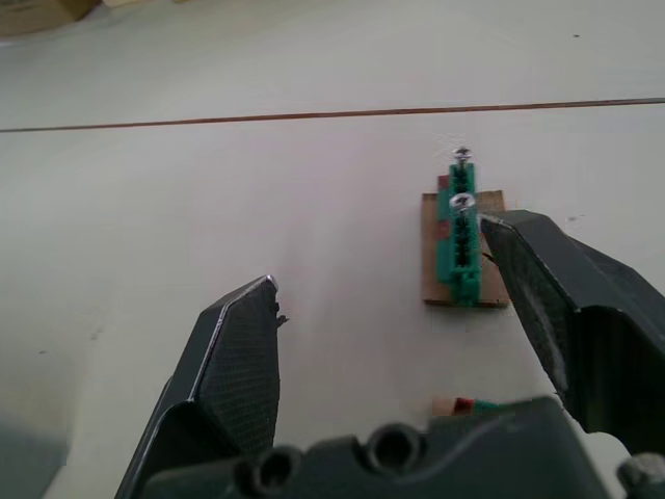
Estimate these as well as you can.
Looking at the point at (191, 375) and the point at (439, 232), the one further back is the point at (439, 232).
The green screw strip @ (458, 244) lies at roughly 11 centimetres from the camera.
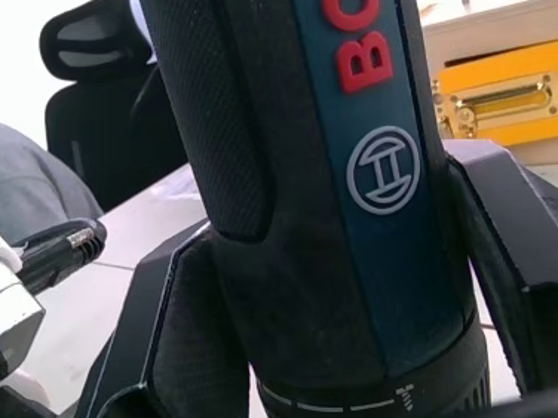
Looking at the point at (352, 223) and the point at (502, 24), the one further back is the point at (502, 24).
The point at (95, 255) lies at roughly 17 centimetres from the camera.
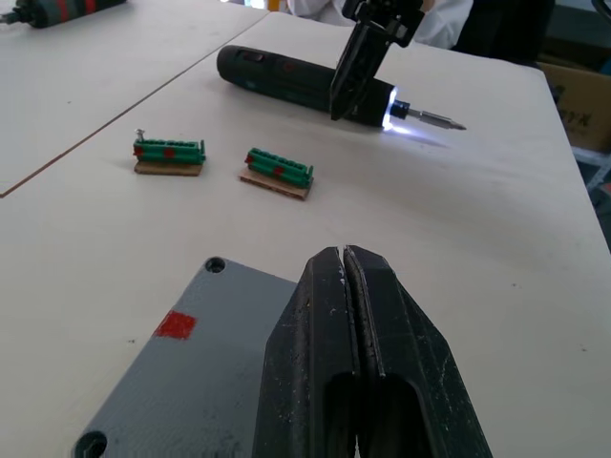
Looking at the point at (347, 127) and the lid @ (181, 381), the one further back is the point at (347, 127).
The point at (216, 148) lies at roughly 30 centimetres from the camera.
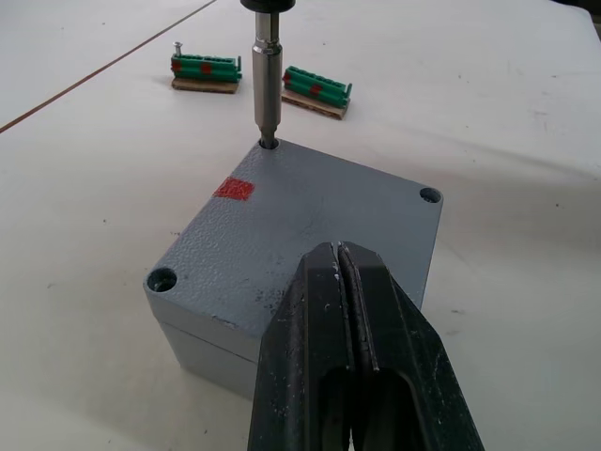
Looking at the point at (165, 434) and the point at (172, 112), the one further back is the point at (172, 112).
The point at (278, 185) lies at roughly 13 centimetres from the camera.
